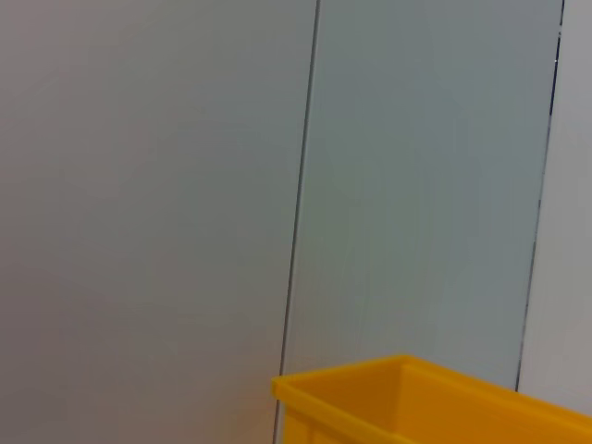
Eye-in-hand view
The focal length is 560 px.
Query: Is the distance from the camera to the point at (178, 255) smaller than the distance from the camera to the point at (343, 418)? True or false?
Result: false
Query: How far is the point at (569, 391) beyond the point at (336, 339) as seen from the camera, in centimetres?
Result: 21.0 centimeters
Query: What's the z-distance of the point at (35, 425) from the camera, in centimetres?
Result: 31.9 centimeters
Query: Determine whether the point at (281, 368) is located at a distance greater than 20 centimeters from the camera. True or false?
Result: true
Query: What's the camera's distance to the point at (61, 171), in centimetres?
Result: 31.2 centimeters
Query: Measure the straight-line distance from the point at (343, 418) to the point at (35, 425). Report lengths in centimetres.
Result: 17.2 centimeters
